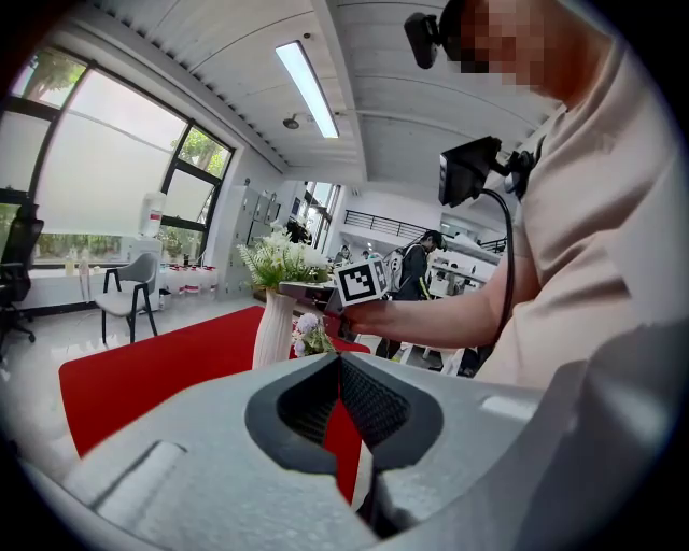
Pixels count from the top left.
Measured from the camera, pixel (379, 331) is 283 millimeters away.
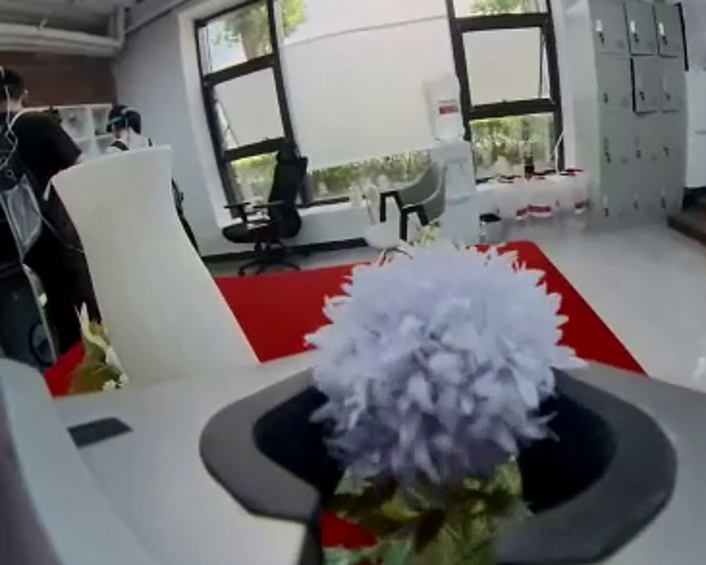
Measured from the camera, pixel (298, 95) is 2560 millimeters away.
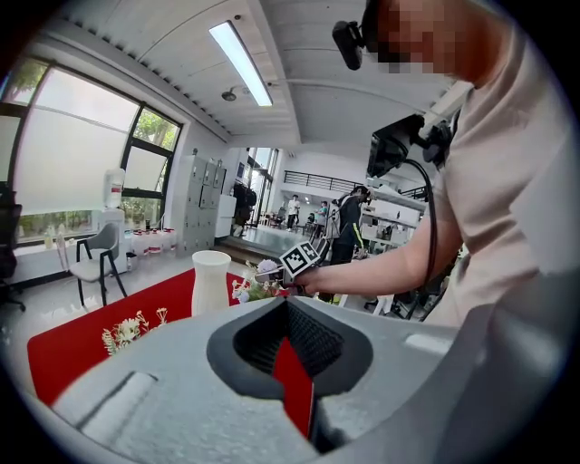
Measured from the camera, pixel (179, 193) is 2050 millimeters away.
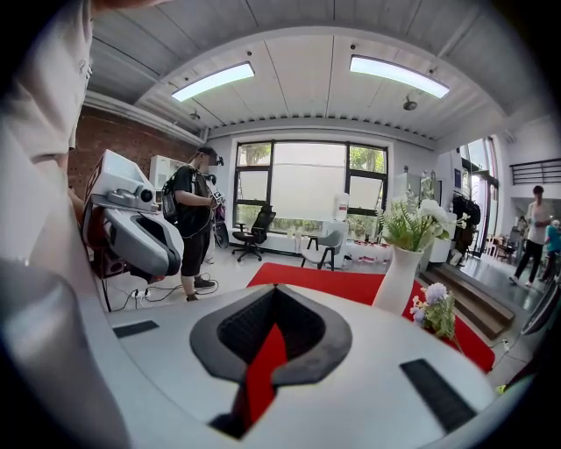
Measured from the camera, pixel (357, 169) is 2589 millimeters away.
